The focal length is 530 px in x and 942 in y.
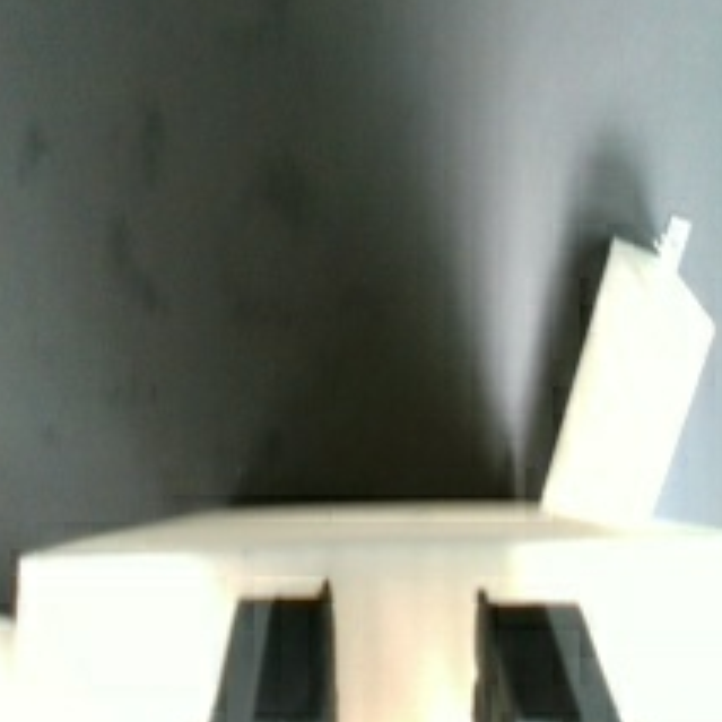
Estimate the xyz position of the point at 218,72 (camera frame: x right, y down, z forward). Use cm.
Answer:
(-4.5, -5.2, 17.1)

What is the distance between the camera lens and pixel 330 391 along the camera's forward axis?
0.674 ft

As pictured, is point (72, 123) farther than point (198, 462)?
No

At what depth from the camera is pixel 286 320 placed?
19.7 centimetres

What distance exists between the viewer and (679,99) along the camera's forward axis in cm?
17.6

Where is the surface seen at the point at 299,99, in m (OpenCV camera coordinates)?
(-0.020, -0.048, 0.174)

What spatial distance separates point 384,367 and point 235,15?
3.40 inches

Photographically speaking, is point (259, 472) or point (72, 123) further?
point (259, 472)

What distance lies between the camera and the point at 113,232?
0.186m

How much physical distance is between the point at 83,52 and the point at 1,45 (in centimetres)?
2.5

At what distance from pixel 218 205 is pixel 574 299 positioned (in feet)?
0.423

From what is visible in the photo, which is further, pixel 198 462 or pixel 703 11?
pixel 198 462

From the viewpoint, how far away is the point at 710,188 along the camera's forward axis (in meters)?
0.185

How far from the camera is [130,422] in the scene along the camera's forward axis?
20.8 centimetres

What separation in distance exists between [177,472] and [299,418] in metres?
0.051

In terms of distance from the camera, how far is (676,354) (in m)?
0.166

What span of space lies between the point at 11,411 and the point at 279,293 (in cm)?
10.7

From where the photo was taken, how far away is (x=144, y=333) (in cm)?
19.7

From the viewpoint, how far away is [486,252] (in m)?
0.190

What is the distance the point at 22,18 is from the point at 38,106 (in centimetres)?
1.5

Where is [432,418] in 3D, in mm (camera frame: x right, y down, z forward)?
(28, 13, 210)
